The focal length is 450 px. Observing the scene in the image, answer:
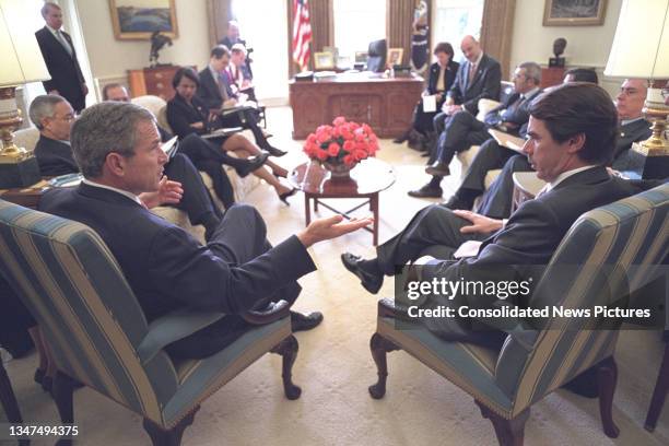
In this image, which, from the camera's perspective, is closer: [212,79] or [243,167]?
[243,167]

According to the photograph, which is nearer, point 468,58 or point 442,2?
point 468,58

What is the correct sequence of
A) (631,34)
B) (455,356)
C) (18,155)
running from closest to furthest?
(455,356) → (631,34) → (18,155)

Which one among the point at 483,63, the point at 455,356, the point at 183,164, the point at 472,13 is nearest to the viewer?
the point at 455,356

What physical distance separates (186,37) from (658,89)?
6.47 m

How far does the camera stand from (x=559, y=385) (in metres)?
1.35

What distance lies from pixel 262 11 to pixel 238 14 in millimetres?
469

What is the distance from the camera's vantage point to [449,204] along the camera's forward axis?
132 inches

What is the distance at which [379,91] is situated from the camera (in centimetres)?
576

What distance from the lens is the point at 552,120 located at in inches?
50.1

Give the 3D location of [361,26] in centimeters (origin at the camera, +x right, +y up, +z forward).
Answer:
(46, 340, 782)

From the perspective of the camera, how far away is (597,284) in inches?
42.1

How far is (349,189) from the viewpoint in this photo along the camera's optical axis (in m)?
2.92

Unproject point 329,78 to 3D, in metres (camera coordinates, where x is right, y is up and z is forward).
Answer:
(-0.06, 1.90, 5.91)

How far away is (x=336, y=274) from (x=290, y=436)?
1197 mm

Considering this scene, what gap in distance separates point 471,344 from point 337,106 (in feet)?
16.1

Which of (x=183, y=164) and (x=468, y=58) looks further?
(x=468, y=58)

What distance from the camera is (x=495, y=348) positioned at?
138 cm

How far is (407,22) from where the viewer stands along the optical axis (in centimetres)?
748

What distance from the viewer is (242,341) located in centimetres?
145

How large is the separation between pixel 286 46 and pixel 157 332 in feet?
24.7

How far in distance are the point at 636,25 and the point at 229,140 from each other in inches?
110

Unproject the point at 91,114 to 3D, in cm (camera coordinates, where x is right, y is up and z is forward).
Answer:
(-66, 30, 123)
